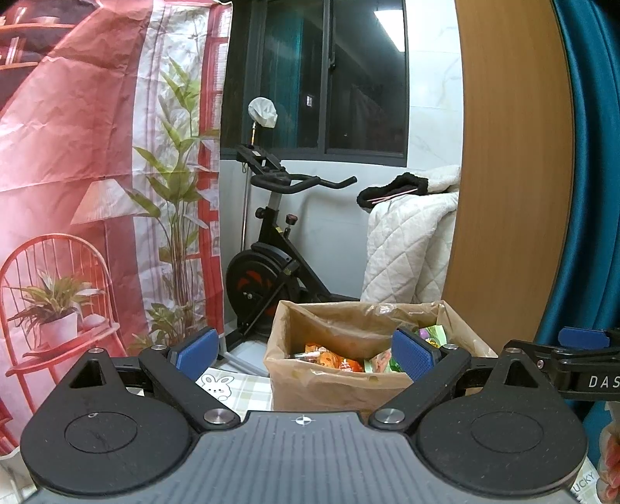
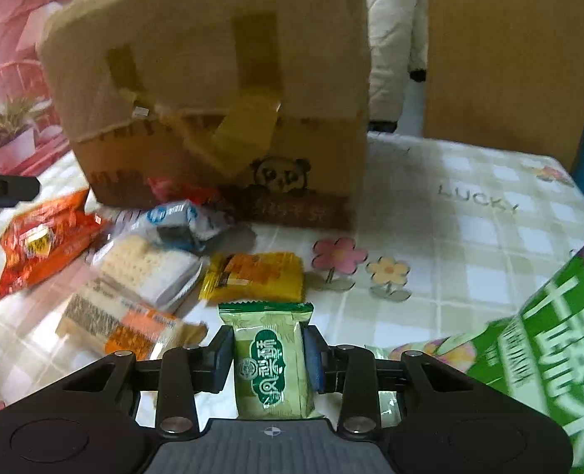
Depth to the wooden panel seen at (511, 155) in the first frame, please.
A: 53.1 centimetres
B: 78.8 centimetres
A
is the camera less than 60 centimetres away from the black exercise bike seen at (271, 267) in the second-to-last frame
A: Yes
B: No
B
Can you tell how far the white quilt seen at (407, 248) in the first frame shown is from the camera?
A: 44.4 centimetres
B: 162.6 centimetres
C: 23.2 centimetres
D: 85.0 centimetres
D
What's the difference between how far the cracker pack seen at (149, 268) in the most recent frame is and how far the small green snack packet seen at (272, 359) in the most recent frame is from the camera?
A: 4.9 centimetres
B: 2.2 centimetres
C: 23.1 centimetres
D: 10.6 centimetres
D
